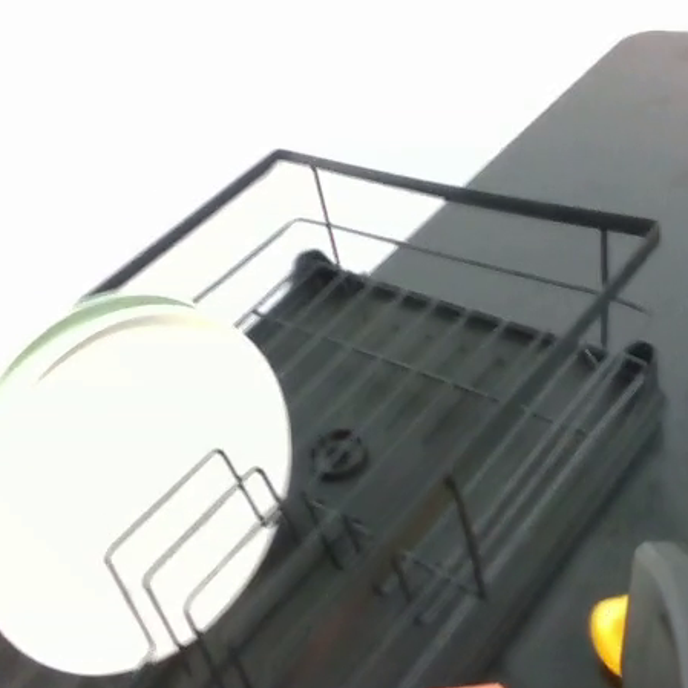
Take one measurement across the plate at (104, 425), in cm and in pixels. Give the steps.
Physical span ≈ 19.4 cm
Opposite edges: (71, 672), (177, 307)
Span in pixels = √((177 − 71)² + (672 − 307)²) = 380 px
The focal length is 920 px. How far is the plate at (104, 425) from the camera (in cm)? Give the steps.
Depth = focal length × physical span / span in pixels = 920 × 19.4 / 380 = 47.0 cm
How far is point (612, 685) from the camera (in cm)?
46.9
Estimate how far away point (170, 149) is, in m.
0.65
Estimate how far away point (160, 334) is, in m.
0.49
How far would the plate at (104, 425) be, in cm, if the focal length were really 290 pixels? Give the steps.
Depth = focal length × physical span / span in pixels = 290 × 19.4 / 380 = 14.8 cm
